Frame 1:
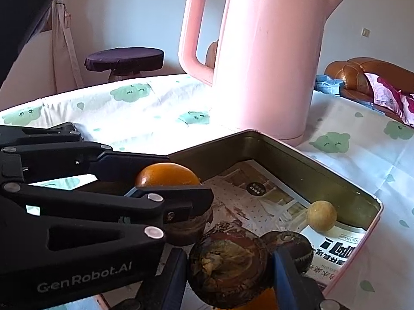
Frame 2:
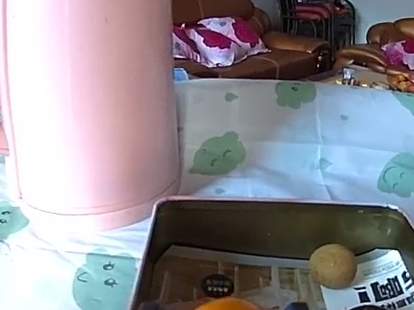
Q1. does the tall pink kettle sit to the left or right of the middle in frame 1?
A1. Right

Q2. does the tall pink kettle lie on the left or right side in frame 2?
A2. Left

